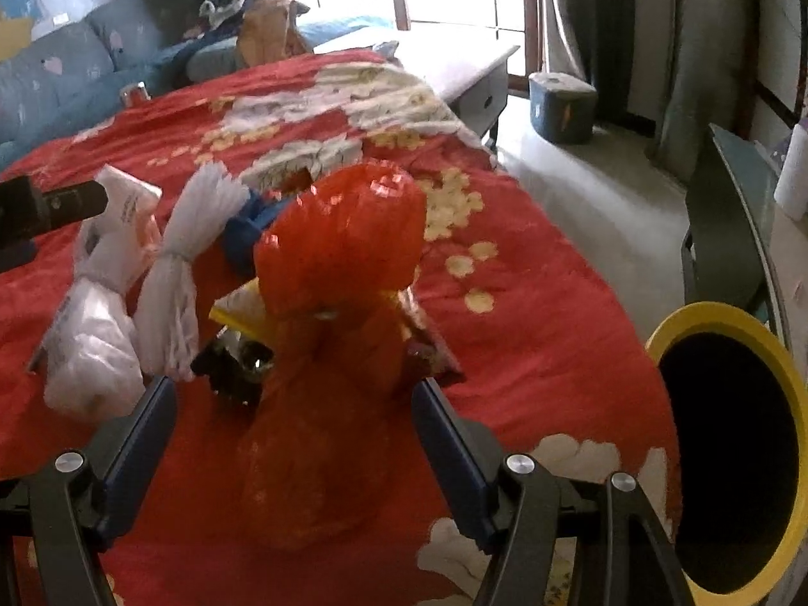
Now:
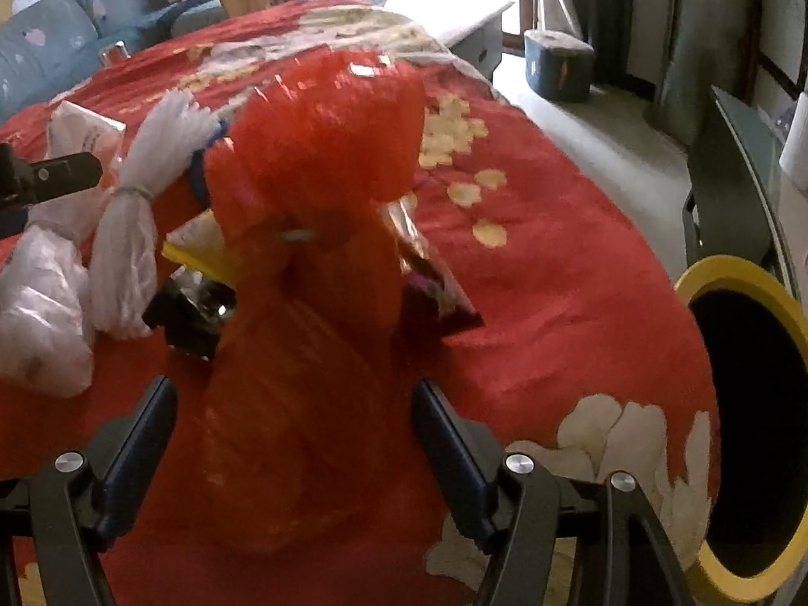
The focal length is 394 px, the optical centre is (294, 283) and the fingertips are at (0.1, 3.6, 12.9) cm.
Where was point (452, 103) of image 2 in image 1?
[454, 176]
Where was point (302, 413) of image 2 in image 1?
[325, 447]
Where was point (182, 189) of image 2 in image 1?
[216, 252]
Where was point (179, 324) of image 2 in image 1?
[223, 375]
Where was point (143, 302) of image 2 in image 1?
[188, 353]
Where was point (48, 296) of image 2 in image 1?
[110, 344]
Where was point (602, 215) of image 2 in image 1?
[579, 280]
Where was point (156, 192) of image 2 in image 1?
[195, 255]
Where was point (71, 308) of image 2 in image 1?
[130, 355]
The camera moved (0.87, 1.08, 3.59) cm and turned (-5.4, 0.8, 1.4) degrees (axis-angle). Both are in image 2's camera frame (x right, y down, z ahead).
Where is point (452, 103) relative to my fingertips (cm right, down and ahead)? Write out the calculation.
Same point in image 1: (454, 176)
Lens distortion: too large to triangulate
Depth by eye ≈ 21.8 cm
Right of the camera ≈ 10.1 cm
Down from the camera ≈ -11.5 cm
From the fingertips = (right, down, depth) - fingertips = (10.1, -11.5, 21.8) - (0.1, 3.6, 12.9) = (10.0, -15.1, 8.9) cm
Would the fingertips close on that exact spot? no
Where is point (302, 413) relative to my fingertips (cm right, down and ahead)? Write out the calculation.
Same point in image 1: (325, 447)
Lens distortion: too large to triangulate
Depth by eye ≈ 9.8 cm
Right of the camera = (x - centre x) · depth / focal length = (302 - 294) · 9.8 / 394 = 0.2 cm
Down from the camera = (y - centre y) · depth / focal length = (413 - 283) · 9.8 / 394 = 3.2 cm
From the fingertips = (right, down, depth) - fingertips = (0.2, 3.2, 9.8) - (0.1, 3.6, 12.9) = (0.1, -0.4, -3.1) cm
Would the fingertips close on that exact spot? maybe
